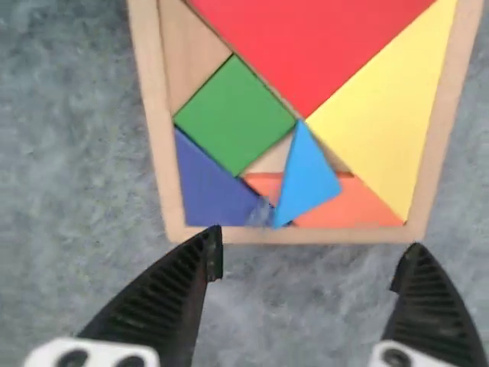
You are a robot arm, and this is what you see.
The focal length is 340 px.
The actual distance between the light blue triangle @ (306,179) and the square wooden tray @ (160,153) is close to 6 cm.
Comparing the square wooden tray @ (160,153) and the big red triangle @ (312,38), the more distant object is the square wooden tray.
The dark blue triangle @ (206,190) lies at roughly 15 cm from the camera.
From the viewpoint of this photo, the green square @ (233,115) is 13 cm away.
